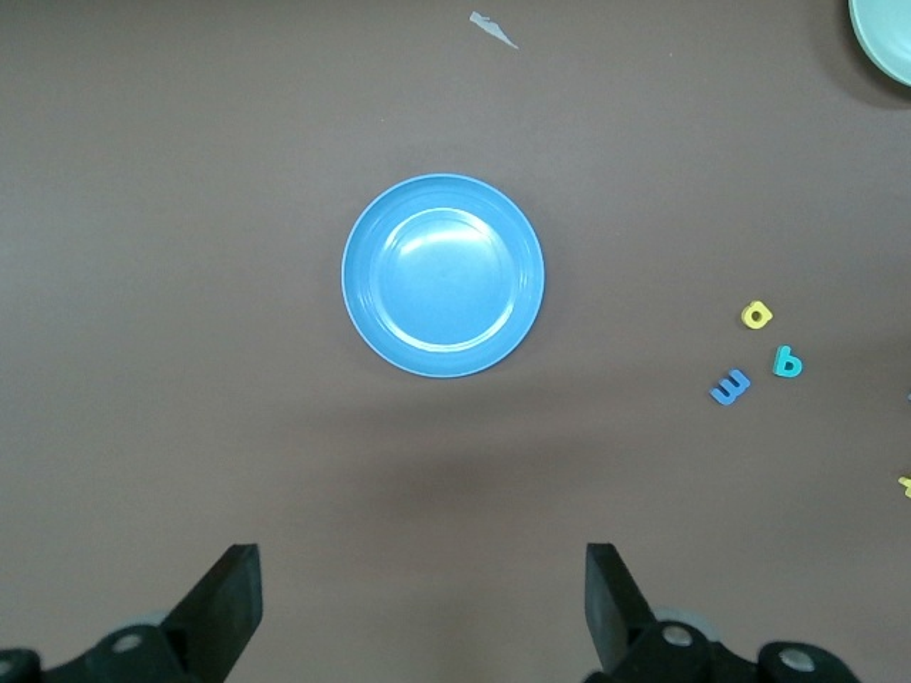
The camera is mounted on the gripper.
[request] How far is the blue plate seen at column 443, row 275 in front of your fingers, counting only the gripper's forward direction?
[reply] 39.9cm
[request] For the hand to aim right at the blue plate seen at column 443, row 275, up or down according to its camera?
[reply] up
